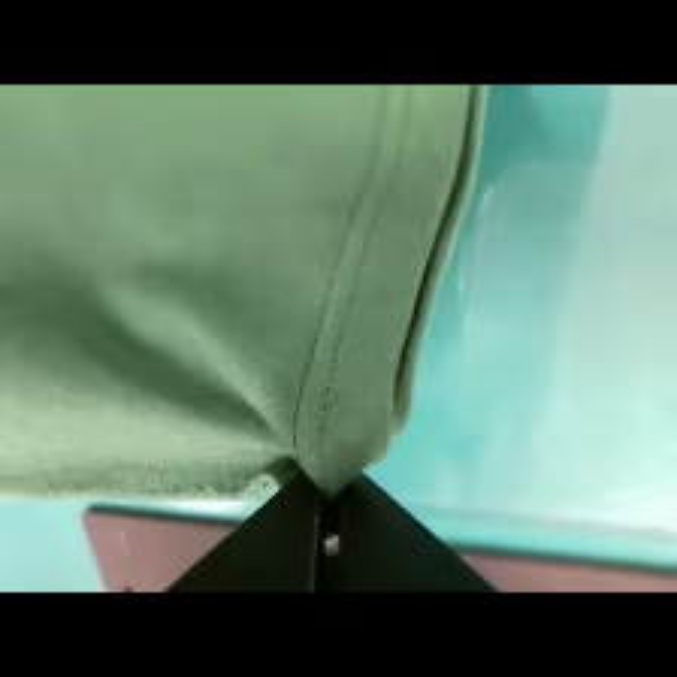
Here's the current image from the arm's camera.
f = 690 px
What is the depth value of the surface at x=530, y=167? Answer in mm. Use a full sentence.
The picture puts the surface at x=530, y=167 at a depth of 217 mm.

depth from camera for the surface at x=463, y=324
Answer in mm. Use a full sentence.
From the lens, the surface at x=463, y=324 is about 253 mm away.

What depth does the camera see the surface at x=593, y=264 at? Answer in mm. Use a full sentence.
The depth of the surface at x=593, y=264 is 232 mm.

